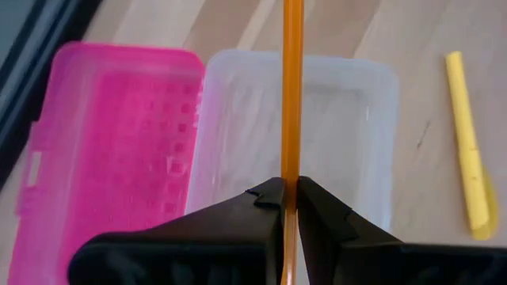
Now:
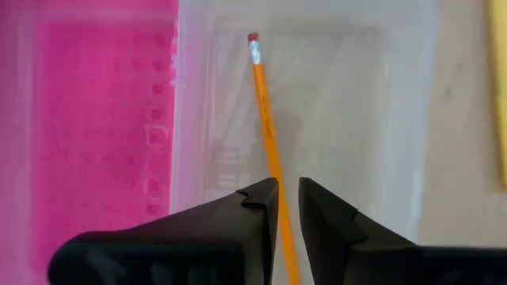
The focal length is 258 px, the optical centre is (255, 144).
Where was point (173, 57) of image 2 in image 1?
[198, 105]
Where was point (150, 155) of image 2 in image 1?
[170, 181]
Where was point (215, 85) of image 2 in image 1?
[228, 127]
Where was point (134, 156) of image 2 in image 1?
[156, 181]
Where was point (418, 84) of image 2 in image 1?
[394, 136]
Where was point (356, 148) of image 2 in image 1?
[342, 186]
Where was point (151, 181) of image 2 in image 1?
[168, 204]
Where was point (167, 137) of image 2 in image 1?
[186, 168]
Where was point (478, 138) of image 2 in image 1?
[447, 184]
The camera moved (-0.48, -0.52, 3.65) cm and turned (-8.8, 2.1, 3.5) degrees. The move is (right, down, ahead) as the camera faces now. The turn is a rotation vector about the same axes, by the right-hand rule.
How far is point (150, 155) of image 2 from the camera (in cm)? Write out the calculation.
In image 1: (170, 181)
Lens distortion: small
With the camera's turn undone = (170, 181) rotated by (8.8, -2.1, -3.5) degrees = (162, 147)
Parallax in x = 162 - 150 = 12 px
Pixels from centre = 162 - 255 = -93 px
Depth = (focal length * move right - pixels from centre * move ahead) / parallax = (258 * (-0.48) - (-93) * 3.65) / 12 = (-123.84 - (-339.45)) / 12 = 215.61 / 12 = 18.0 cm
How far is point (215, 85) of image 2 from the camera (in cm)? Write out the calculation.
In image 1: (228, 127)
Lens distortion: small
With the camera's turn undone = (228, 127) rotated by (8.8, -2.1, -3.5) degrees = (215, 88)
Parallax in y = 88 - 85 = 3 px, too small to triangulate
Depth by eye ~ 17.6 cm
